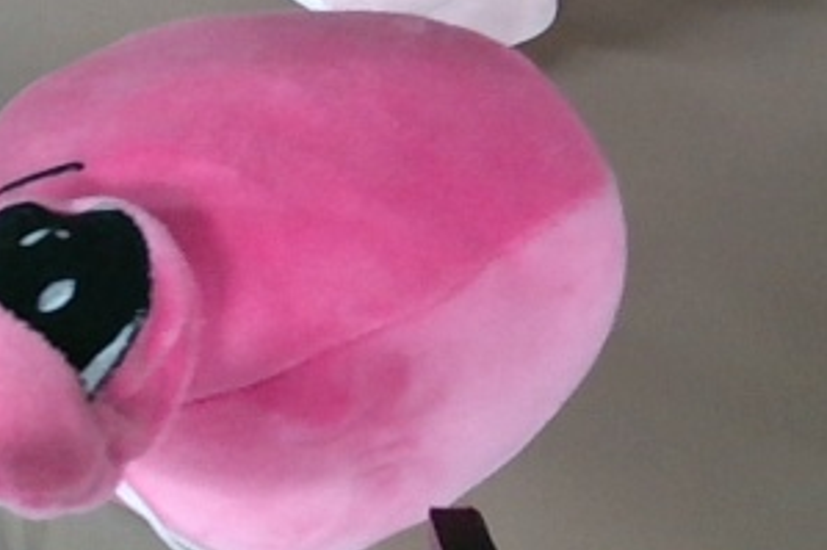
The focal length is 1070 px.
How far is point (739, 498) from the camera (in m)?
0.577
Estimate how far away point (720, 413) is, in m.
0.573
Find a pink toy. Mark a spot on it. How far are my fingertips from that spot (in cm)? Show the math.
Where the fingertips would meet: at (193, 548), depth ≈ 16.4 cm
Pink toy: at (286, 272), depth ≈ 19.7 cm
Forward = object depth − fingertip depth = 19.7 − 16.4 = 3.3 cm
Right of the fingertips ≈ 1.5 cm
Down from the fingertips ≈ -3.9 cm
Total distance = √(forward² + right² + down²) = √(3.3² + 1.5² + (-3.9)²) = 5.3 cm
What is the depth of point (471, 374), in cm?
21.0
